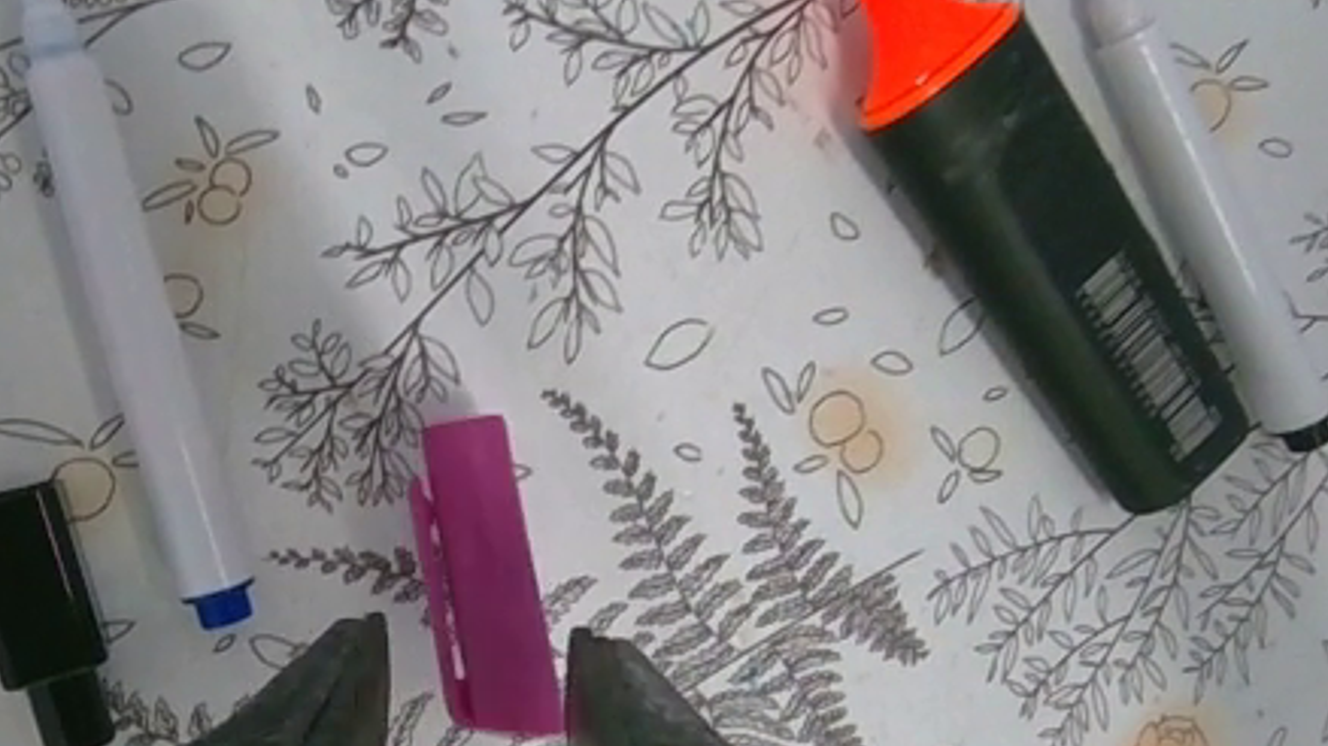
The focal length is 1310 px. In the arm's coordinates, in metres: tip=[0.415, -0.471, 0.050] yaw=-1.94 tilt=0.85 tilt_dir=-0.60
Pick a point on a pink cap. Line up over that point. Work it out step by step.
Pink cap: pixel (465, 504)
Where the gripper would land: (419, 631)
Error right in the image ≈ 0.005 m
Error up in the image ≈ 0.017 m
Image right, in the arm's axes = (cos(yaw), sin(yaw)) = (cos(-1.94), sin(-1.94)) = (-0.361, -0.933)
Image up, in the arm's axes = (-sin(yaw), cos(yaw)) = (0.933, -0.361)
Move = error right * image right + error up * image up = 0.005 * (-0.361, -0.933) + 0.017 * (0.933, -0.361) = (0.014, -0.011) m
Goal = tip + move = (0.415, -0.471) + (0.014, -0.011) = (0.429, -0.482) m
Distance to move = sqrt(0.014^2 + (-0.011)^2) = 0.018 m
Lined up already (within 0.02 m)? 0.018 < 0.02, so yes
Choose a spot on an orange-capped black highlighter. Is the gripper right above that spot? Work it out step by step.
Orange-capped black highlighter: pixel (974, 125)
Where the gripper would land: (419, 631)
Error right in the image ≈ 0.072 m
Error up in the image ≈ 0.068 m
Image right, in the arm's axes = (cos(yaw), sin(yaw)) = (cos(-1.94), sin(-1.94)) = (-0.361, -0.933)
Image up, in the arm's axes = (-sin(yaw), cos(yaw)) = (0.933, -0.361)
Move = error right * image right + error up * image up = 0.072 * (-0.361, -0.933) + 0.068 * (0.933, -0.361) = (0.037, -0.092) m
Goal = tip + move = (0.415, -0.471) + (0.037, -0.092) = (0.452, -0.563) m
Distance to move = sqrt(0.037^2 + (-0.092)^2) = 0.099 m
Lined up (within 0.02 m)? 0.099 >= 0.02, so no
